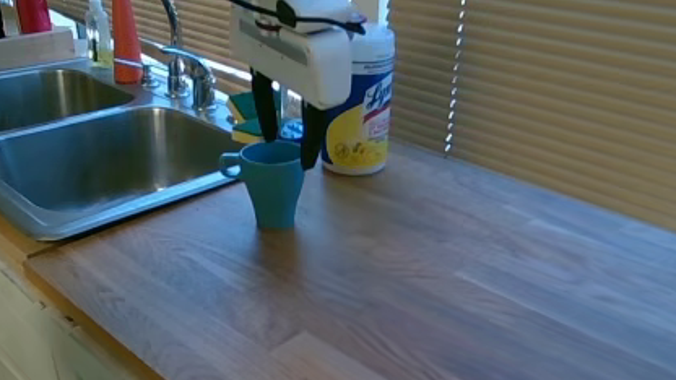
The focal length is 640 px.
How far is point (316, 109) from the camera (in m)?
0.689
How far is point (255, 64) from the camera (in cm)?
74.4
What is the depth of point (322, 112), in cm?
70.2
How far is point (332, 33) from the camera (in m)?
0.629
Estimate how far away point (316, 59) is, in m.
0.624
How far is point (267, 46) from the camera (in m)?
0.707
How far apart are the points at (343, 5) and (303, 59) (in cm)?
6.8
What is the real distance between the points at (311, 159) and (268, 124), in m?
0.091
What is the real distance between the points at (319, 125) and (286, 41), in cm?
9.6
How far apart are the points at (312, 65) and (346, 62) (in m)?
0.034
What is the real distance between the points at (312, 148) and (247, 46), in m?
0.144
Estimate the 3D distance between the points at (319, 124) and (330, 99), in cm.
6.4
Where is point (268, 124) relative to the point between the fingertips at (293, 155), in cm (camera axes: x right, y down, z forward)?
-3.0, -3.9, 0.6
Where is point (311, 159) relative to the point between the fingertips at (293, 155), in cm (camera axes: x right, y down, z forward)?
2.2, 1.4, -4.6
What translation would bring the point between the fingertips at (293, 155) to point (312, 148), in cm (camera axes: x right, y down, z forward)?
2.3, 0.3, -5.7
